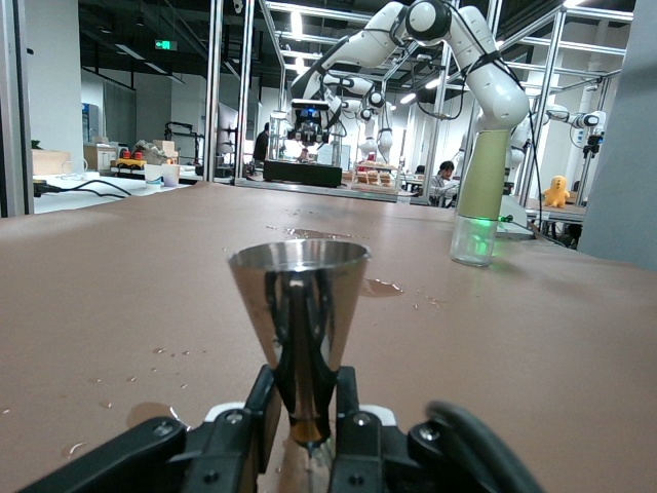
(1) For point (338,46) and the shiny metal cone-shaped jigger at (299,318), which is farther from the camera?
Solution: point (338,46)
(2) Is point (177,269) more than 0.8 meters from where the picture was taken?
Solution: no
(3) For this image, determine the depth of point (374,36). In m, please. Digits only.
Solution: 1.075
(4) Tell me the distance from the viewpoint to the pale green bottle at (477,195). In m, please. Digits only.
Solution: 0.686
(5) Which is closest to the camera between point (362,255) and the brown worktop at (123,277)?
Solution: point (362,255)
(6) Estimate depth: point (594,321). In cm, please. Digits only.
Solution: 46.5
